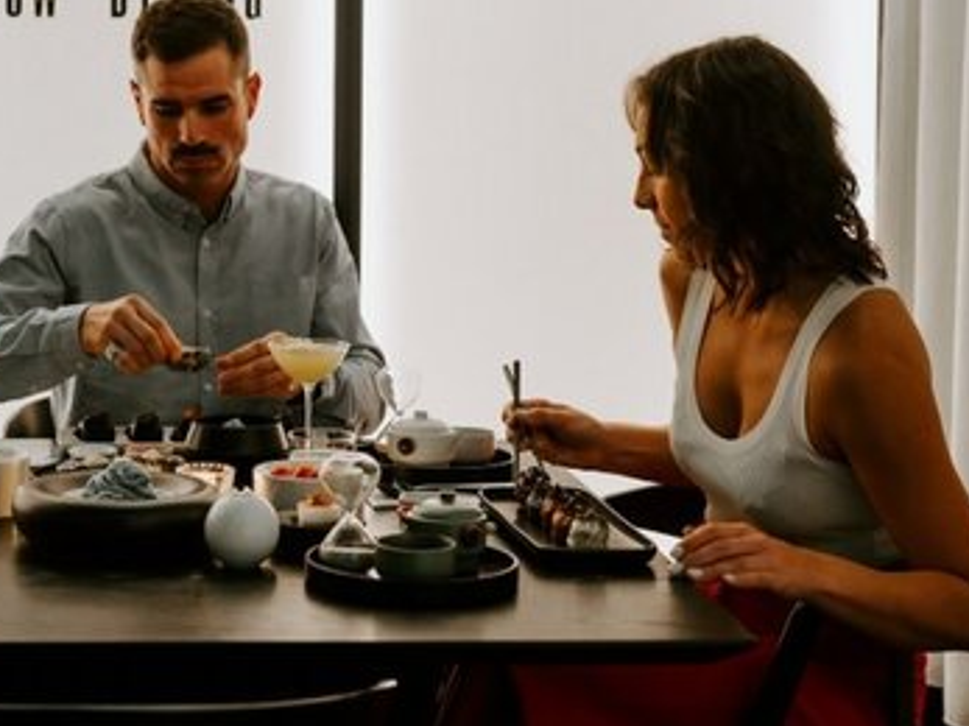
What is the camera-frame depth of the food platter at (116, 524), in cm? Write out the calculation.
Edge pixels: (13, 518), (204, 521)
Actual span parallel to the image plane ≈ 20.1 cm
Span in the image = √((204 - 13)² + (521 - 518)²) = 191 px
Focal length ≈ 1680 px
Depth = focal length × actual span / span in the image = 1680 × 20.1 / 191 = 176.8 cm
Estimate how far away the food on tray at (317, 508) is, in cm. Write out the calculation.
Edge pixels: (294, 510), (342, 510)
Actual span parallel to the image plane ≈ 5.4 cm
Span in the image = 342 - 294 = 48 px
Depth = focal length × actual span / span in the image = 1680 × 5.4 / 48 = 189.0 cm
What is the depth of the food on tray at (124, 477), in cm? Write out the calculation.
Edge pixels: (82, 491), (157, 491)
Actual span parallel to the image plane ≈ 8.1 cm
Span in the image = 157 - 82 = 75 px
Depth = focal length × actual span / span in the image = 1680 × 8.1 / 75 = 181.4 cm
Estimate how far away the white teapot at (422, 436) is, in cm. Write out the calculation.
Edge pixels: (377, 442), (456, 441)
Actual span parallel to the image plane ≈ 10.8 cm
Span in the image = √((456 - 377)² + (442 - 441)²) = 79 px
Depth = focal length × actual span / span in the image = 1680 × 10.8 / 79 = 229.7 cm
